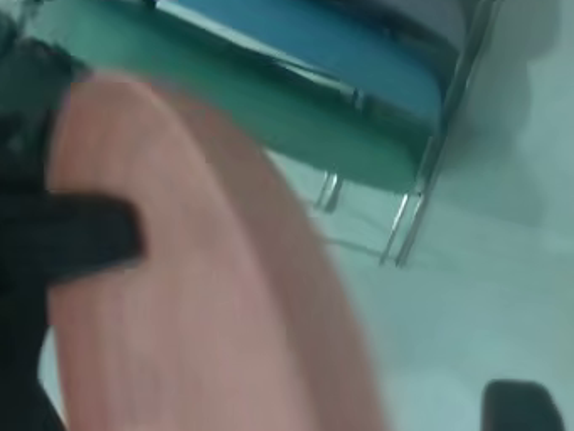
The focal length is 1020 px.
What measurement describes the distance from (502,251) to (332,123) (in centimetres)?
10.7

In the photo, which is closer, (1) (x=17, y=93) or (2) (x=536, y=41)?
(2) (x=536, y=41)

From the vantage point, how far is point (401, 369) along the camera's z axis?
52.4 cm

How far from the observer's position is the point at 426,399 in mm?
502

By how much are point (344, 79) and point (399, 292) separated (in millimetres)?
162

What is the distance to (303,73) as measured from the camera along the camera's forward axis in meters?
0.45

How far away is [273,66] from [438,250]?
13.8cm

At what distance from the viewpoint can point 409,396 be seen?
51.4cm

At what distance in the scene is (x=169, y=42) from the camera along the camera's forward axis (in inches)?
16.40

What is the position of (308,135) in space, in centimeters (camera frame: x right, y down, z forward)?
(0.9, -3.4, 43.2)

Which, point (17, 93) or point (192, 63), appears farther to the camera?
point (17, 93)

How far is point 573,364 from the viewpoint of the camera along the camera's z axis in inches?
16.80

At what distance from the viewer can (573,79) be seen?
0.46 meters

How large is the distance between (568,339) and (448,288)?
86mm

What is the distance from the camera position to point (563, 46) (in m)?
0.47

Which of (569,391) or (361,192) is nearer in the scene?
(569,391)

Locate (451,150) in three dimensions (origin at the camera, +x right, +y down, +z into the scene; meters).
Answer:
(0.085, -0.034, 0.526)
